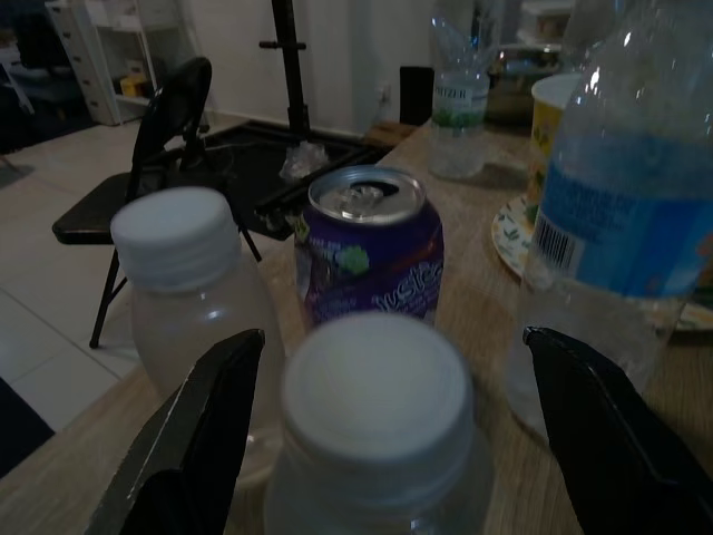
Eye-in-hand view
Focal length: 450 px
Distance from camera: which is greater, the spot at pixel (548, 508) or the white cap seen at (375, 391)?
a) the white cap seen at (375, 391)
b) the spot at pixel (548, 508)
b

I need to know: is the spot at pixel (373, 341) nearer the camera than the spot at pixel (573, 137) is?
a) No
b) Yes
b

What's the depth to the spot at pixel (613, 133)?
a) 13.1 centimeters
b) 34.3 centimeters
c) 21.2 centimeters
a

